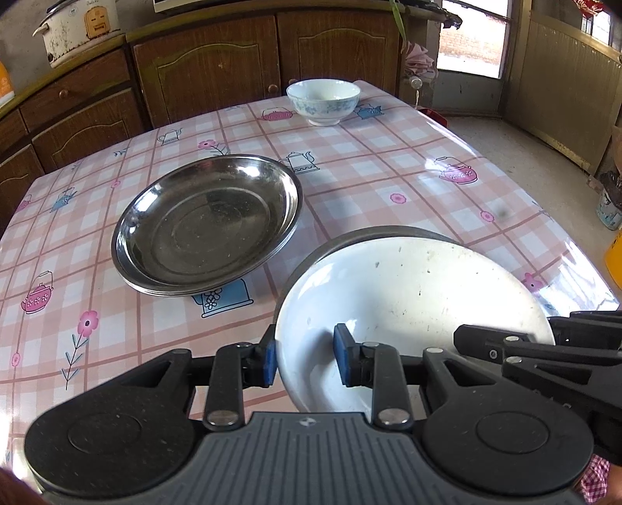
more distant: the spot at (x=483, y=388) or the spot at (x=322, y=108):
spot at (x=322, y=108)
viewer distance to the spot at (x=317, y=361) (millimeters):
151
the spot at (x=520, y=73) vs the spot at (x=281, y=204) farther:
spot at (x=520, y=73)
sensor-to-spot at (x=157, y=89) distance (millimeters):
581
3D dist the spot at (x=157, y=89) to the spot at (x=281, y=204) (millimeters):
608
the spot at (x=442, y=193) depth value (millimeters):
336
the spot at (x=322, y=108)–the spot at (x=442, y=193) distance (millimeters):
232
